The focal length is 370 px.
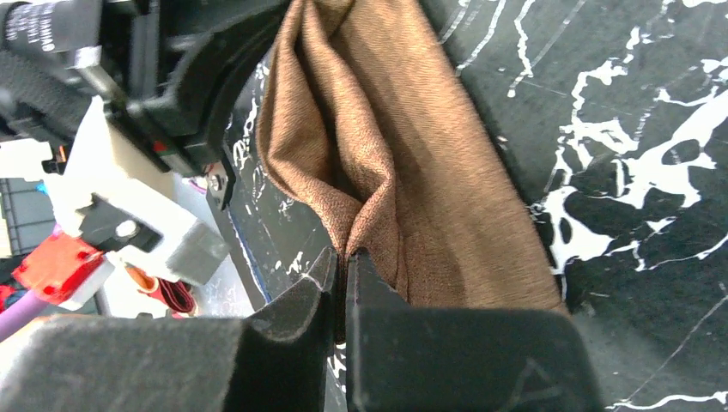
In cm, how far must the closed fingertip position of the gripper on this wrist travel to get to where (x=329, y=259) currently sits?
2.4

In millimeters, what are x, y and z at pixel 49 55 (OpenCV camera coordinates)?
(-128, -63, 150)

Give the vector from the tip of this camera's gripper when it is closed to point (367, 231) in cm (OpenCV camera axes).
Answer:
(0.9, -0.9, 0.3)

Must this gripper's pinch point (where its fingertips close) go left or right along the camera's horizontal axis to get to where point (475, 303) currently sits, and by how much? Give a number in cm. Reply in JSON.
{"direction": "right", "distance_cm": 5.7}

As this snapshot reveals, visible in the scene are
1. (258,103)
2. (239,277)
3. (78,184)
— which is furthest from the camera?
(239,277)

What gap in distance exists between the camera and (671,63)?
105 mm

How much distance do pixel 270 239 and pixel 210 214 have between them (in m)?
0.186

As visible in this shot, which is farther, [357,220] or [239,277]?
[239,277]

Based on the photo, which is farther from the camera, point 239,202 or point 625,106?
point 239,202

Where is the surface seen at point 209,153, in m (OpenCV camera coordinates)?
(-0.075, -0.027, 0.178)

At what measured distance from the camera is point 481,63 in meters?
0.151

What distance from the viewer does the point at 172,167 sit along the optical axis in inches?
7.19

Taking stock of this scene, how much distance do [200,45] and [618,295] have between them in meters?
0.189

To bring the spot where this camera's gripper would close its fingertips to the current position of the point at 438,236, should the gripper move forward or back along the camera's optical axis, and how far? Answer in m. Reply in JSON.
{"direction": "forward", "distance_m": 0.022}

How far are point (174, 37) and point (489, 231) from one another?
158 millimetres

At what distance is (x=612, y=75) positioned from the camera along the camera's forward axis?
11.7 centimetres

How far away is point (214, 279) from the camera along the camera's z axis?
0.569 metres

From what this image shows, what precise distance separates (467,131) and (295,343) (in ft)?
0.409

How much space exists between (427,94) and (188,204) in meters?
0.532

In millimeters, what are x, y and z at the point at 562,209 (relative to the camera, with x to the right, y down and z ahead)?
(74, 0, 138)

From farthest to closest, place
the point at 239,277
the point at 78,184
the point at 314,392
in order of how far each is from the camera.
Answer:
the point at 239,277
the point at 78,184
the point at 314,392

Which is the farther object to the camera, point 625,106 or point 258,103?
point 258,103

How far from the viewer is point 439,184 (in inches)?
6.58

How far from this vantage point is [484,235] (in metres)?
0.155

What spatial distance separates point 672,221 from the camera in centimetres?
11.2

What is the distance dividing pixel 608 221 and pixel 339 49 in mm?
151

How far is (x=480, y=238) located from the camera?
0.156 meters
